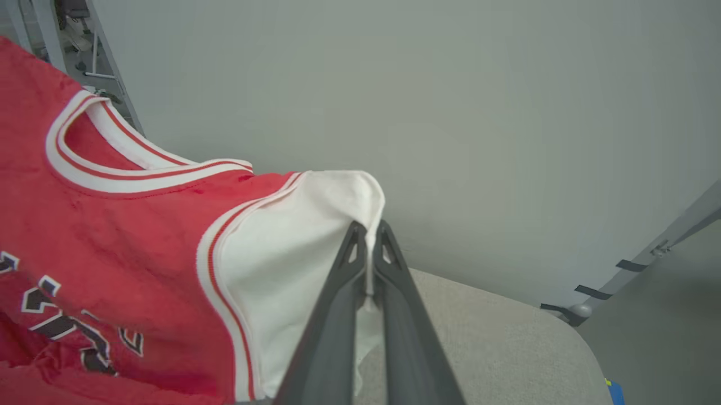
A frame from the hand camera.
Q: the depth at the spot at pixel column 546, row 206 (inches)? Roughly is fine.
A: 19 in.
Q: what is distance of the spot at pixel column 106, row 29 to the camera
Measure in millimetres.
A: Looks like 594 mm.
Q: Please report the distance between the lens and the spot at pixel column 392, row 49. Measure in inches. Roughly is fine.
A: It's 17 in away.
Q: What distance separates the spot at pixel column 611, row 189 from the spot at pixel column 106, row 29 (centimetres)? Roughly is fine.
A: That's roughly 105 cm.
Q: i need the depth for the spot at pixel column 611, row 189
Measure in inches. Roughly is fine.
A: Approximately 17 in.
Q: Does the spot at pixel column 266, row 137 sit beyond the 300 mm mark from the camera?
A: yes
